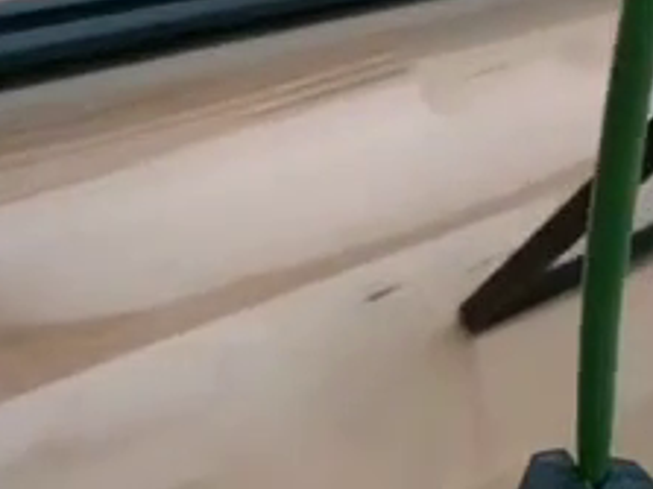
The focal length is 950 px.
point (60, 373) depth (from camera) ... 11.7 inches
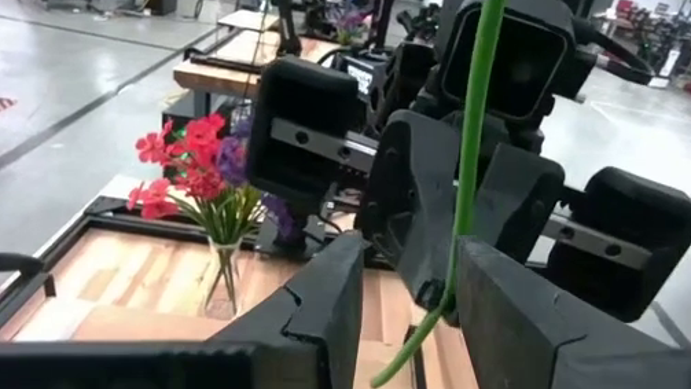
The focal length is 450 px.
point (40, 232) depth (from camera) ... 80.6 inches
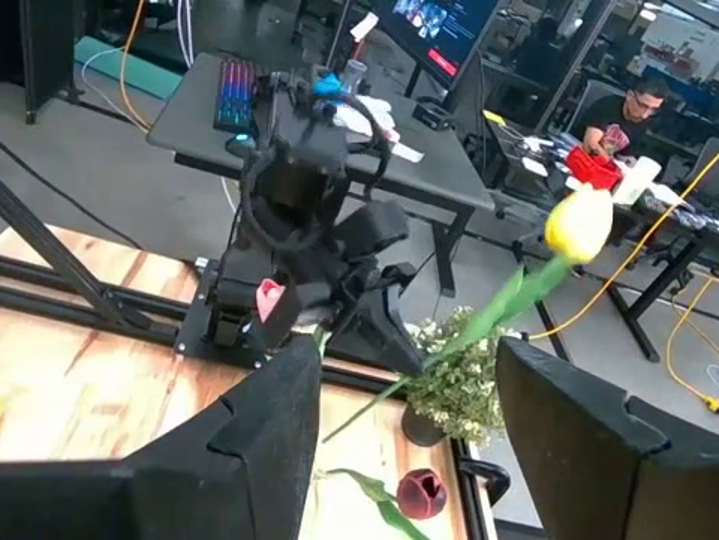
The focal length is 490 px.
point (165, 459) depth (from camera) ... 2.3 inches
